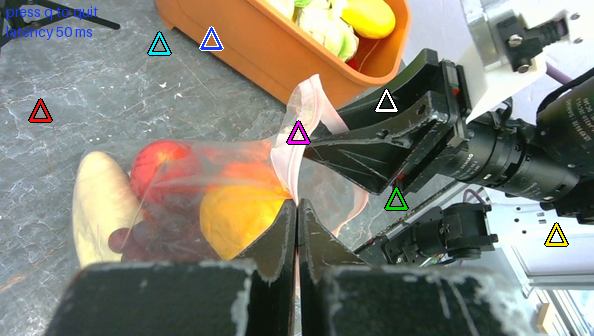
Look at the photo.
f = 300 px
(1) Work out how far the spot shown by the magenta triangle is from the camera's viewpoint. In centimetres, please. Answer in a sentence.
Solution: The distance between the lens and the spot shown by the magenta triangle is 16.6 cm.
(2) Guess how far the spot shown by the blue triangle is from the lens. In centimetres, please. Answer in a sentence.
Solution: Measured from the camera, the spot shown by the blue triangle is 44.1 cm away.
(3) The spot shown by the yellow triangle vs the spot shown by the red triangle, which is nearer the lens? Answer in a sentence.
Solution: From the camera's viewpoint, the closer of the spot shown by the yellow triangle and the spot shown by the red triangle is the spot shown by the red triangle.
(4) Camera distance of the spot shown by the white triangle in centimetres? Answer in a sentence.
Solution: Along the camera's viewing axis, the spot shown by the white triangle is 23.8 cm out.
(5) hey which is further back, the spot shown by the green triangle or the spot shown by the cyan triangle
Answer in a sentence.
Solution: Of the spot shown by the green triangle and the spot shown by the cyan triangle, the camera is farther from the spot shown by the green triangle.
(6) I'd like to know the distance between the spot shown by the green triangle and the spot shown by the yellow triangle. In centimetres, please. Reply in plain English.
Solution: Straight-line distance, the spot shown by the green triangle to the spot shown by the yellow triangle: 25.0 cm.
